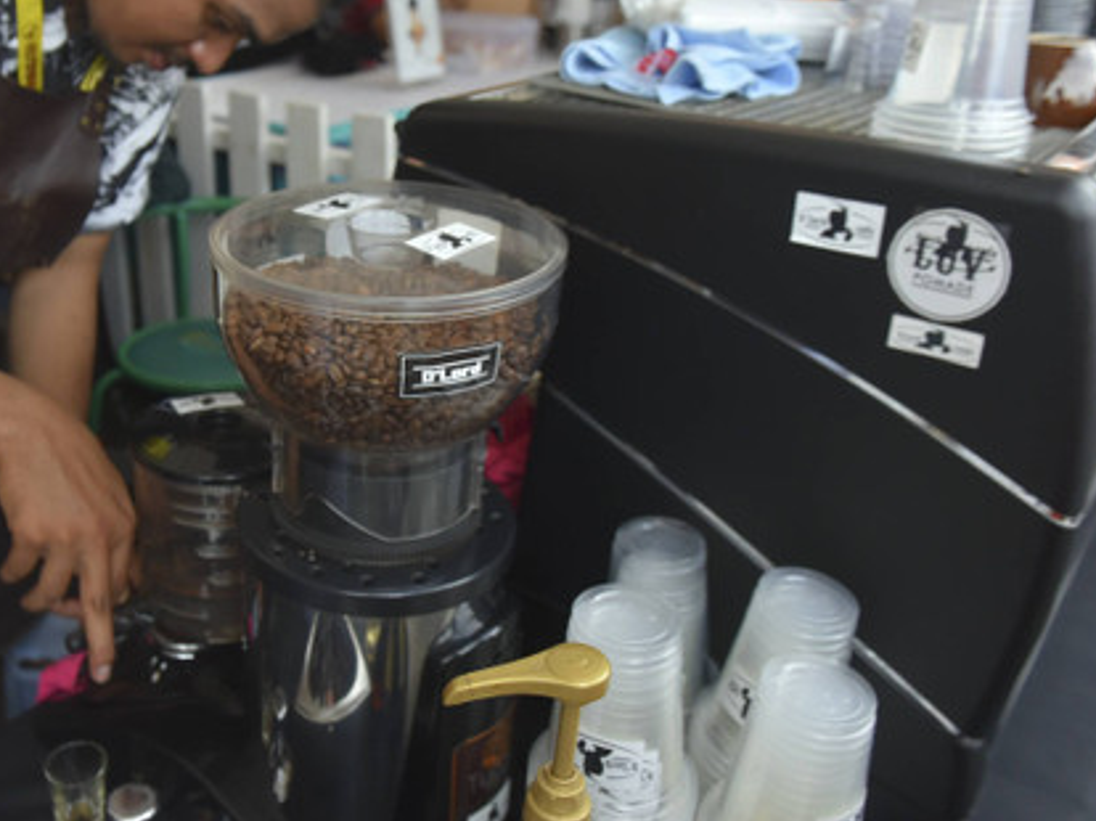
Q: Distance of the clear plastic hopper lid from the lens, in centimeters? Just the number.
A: 78.6
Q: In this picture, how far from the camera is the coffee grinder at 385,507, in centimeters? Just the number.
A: 84.9
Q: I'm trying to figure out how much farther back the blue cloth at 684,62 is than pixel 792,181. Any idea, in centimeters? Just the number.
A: 17.8
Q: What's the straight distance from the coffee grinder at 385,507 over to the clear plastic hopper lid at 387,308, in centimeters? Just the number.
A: 14.3
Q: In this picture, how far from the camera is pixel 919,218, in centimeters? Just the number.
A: 80.3
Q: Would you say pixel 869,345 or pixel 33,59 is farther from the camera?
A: pixel 33,59
